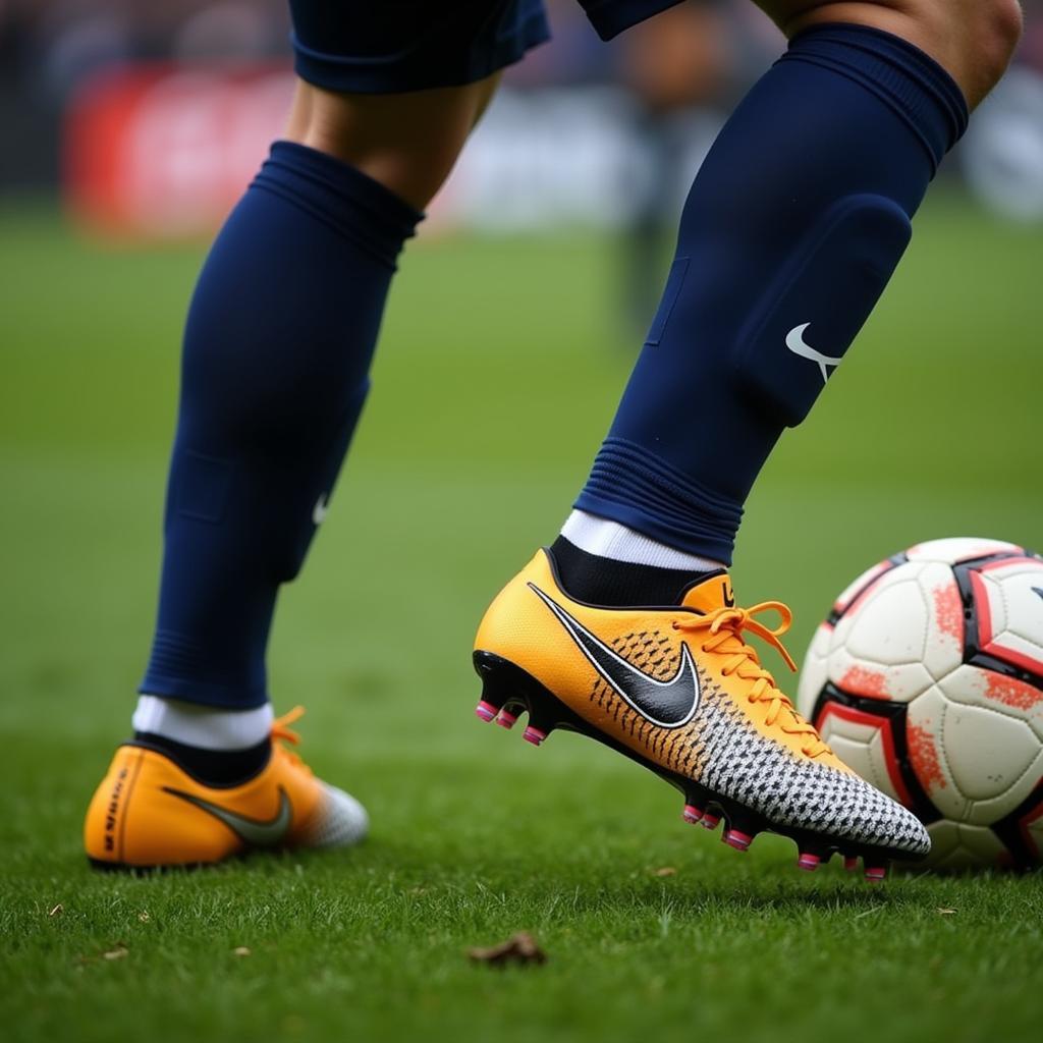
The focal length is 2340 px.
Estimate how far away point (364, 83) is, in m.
1.450
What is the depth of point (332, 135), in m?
1.499
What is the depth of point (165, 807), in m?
1.501
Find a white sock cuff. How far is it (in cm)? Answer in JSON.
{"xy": [627, 545], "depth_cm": 133.1}
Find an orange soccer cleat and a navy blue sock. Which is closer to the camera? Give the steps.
Orange soccer cleat: at (684, 712), depth ≈ 131.8 cm
Navy blue sock: at (265, 408), depth ≈ 149.3 cm
Depths: 131.8 < 149.3
Closer to the camera: orange soccer cleat
